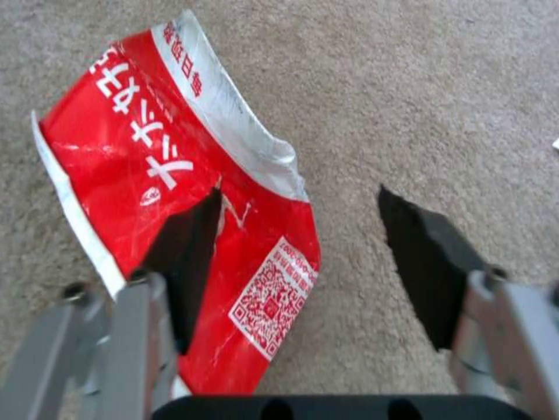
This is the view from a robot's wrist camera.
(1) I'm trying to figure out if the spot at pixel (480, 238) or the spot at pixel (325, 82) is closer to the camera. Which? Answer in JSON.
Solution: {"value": "spot at pixel (480, 238)"}
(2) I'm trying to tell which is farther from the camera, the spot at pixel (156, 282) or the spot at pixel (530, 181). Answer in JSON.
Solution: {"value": "spot at pixel (530, 181)"}
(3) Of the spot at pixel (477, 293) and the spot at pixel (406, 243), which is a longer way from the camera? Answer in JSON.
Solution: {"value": "spot at pixel (406, 243)"}
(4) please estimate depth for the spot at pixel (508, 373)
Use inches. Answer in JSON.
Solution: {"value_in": 2.5}
